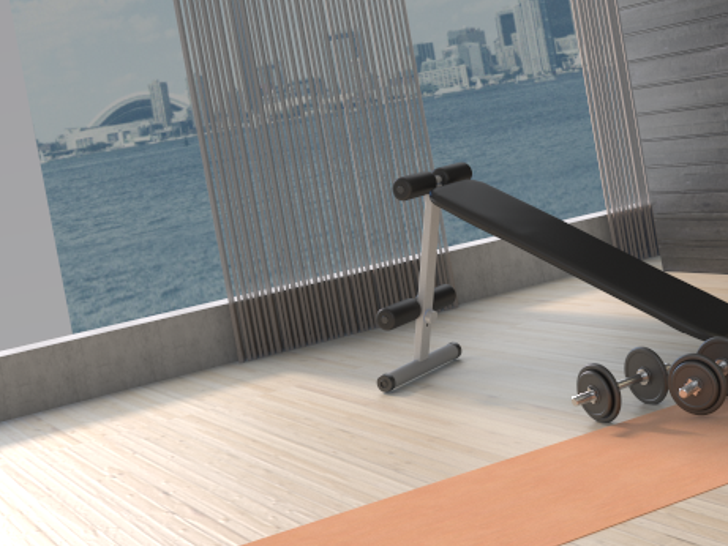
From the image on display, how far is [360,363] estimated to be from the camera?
18.6ft

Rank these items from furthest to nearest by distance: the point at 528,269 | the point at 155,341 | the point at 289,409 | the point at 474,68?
the point at 474,68 → the point at 528,269 → the point at 155,341 → the point at 289,409

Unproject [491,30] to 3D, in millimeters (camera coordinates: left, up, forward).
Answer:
(-3247, 6165, 35192)

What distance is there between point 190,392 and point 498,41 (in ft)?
99.8

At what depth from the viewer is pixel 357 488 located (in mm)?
3836

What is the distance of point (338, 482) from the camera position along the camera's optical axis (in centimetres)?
394

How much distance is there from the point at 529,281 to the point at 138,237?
30.6m

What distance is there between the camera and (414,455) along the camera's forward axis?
4.07 meters

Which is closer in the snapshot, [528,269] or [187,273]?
[528,269]

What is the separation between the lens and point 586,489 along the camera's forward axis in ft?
11.2

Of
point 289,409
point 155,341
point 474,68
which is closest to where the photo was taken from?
point 289,409

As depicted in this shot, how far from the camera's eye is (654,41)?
20.5ft

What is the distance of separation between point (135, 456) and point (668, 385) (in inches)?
72.6

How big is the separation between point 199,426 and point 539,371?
1211mm

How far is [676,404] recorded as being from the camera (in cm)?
405

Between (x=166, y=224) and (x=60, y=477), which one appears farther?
(x=166, y=224)

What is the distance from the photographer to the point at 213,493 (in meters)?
4.09

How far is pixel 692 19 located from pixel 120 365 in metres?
2.88

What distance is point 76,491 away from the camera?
4.43m

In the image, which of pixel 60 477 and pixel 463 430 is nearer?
pixel 463 430

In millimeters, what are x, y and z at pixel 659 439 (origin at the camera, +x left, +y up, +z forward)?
(-786, -443, 3720)

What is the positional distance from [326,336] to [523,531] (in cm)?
325

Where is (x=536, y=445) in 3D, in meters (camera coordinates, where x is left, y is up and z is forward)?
(-0.48, -0.48, 3.91)
